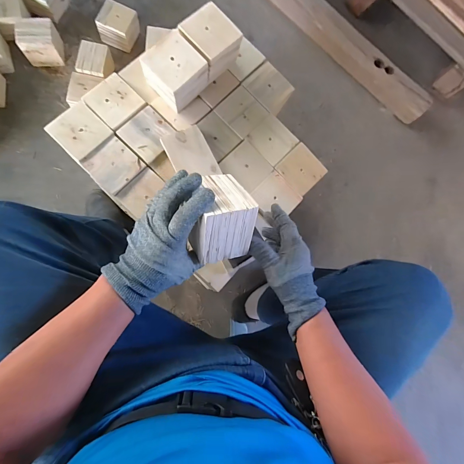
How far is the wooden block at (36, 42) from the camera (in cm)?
80.6
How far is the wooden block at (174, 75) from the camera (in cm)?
54.3
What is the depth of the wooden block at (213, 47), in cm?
56.4
